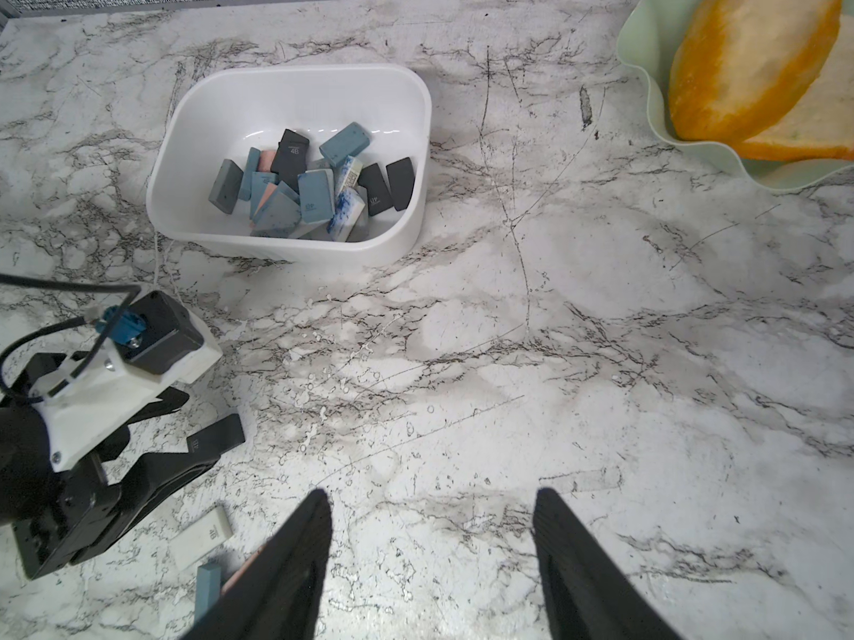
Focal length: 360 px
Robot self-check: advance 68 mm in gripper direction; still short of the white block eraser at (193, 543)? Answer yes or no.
yes
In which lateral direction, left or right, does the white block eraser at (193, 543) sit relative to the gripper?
Should be left.
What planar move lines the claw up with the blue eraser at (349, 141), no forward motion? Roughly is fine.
Roughly 89 mm to the left and 68 mm up.
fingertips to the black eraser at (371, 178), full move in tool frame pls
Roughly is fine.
The TCP reaches the black eraser at (371, 178) after a tool-frame translation of 65 mm to the left, 38 mm up and 303 mm forward.
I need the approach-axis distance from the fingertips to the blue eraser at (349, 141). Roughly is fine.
Around 330 mm to go.
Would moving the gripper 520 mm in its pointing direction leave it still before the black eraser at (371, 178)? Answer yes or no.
no
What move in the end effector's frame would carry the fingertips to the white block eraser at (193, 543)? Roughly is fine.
The hand-frame displacement from the fingertips to the white block eraser at (193, 543) is 195 mm to the left, 198 mm down and 116 mm forward.
